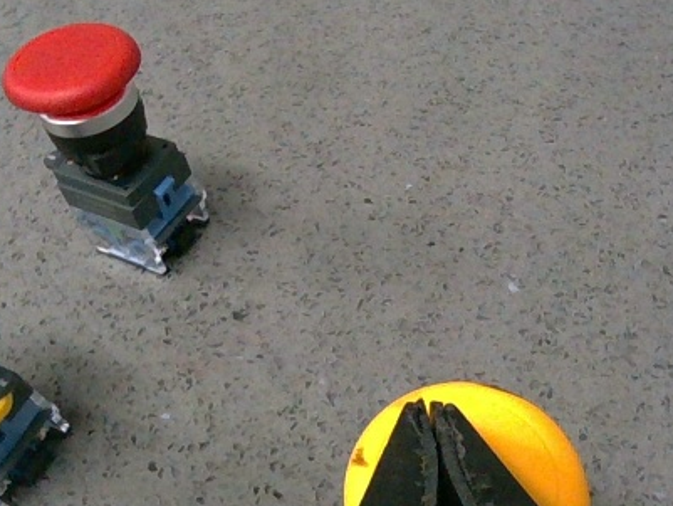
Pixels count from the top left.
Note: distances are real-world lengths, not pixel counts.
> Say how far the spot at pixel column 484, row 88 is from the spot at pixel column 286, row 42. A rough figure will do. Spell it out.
one hundred millimetres
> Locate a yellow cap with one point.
column 527, row 464
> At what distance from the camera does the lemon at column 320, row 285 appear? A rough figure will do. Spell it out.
not found
